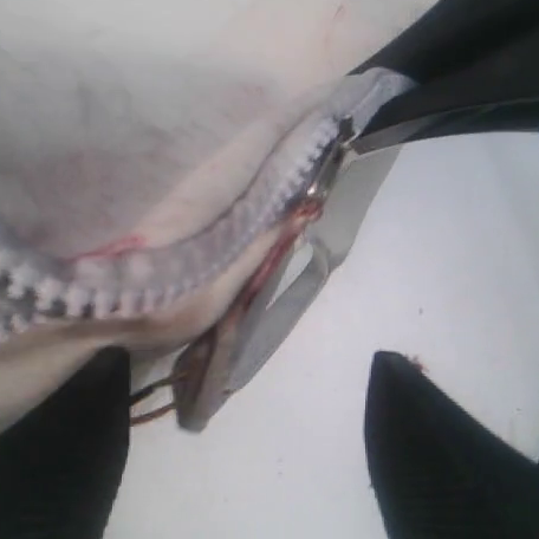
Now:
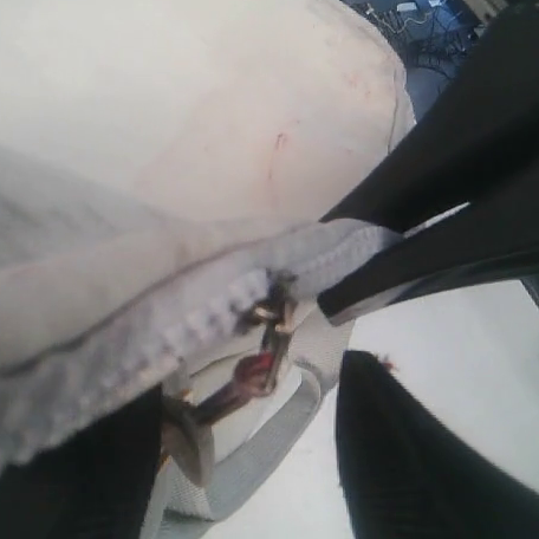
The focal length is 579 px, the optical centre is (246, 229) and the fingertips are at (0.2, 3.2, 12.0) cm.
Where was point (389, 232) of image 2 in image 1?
[409, 80]
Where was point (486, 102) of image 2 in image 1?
out of view
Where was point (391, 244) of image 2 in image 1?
[410, 88]
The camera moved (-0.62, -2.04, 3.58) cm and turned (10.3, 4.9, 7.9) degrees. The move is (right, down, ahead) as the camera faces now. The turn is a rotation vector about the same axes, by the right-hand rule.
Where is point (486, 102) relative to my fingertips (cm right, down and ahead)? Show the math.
In image 1: out of view, so can't triangulate
Depth by eye ≈ 13.7 cm
Right of the camera = (x - centre x) × depth / focal length = (486 - 246) × 13.7 / 579 = 5.7 cm
Down from the camera = (y - centre y) × depth / focal length = (102 - 229) × 13.7 / 579 = -3.0 cm
From the fingertips = (right, down, depth) - fingertips = (5.7, -3.0, 13.7) - (0.2, 3.2, 12.0) = (5.5, -6.2, 1.7) cm
Between the fingers? no
